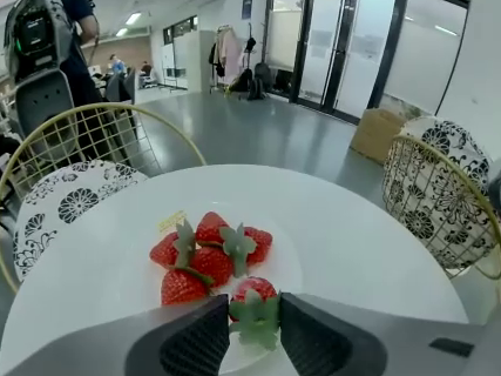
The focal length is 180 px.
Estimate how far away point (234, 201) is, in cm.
21.4
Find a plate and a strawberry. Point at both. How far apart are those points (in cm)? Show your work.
Plate: pixel (140, 277), depth: about 12.8 cm
Strawberry: pixel (263, 239), depth: about 14.9 cm
Offset in the image plane: about 10.8 cm
Depth offset = 14.9 - 12.8 = 2.1 cm
Distance = sqrt(offset in the image plane^2 + depth offset^2) = sqrt(10.8^2 + 2.1^2) = 11.0 cm
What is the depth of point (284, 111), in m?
2.967
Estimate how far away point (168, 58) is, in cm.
376.4
